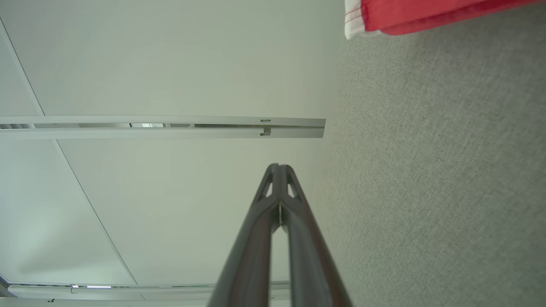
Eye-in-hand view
<question>From the camera, how far is pixel [508, 177], in cm?</question>
<answer>Somewhere near 10.8 cm.</answer>
<question>Which is farther out, pixel [419, 152] or pixel [490, 178]?</question>
<answer>That would be pixel [419, 152].</answer>
<question>So how far away from us is pixel [444, 114] in this picture, in cm?</question>
<answer>Roughly 14.7 cm.</answer>
<question>Farther one, pixel [505, 65] or pixel [457, 283]?</question>
<answer>Pixel [457, 283], it's more distant.</answer>
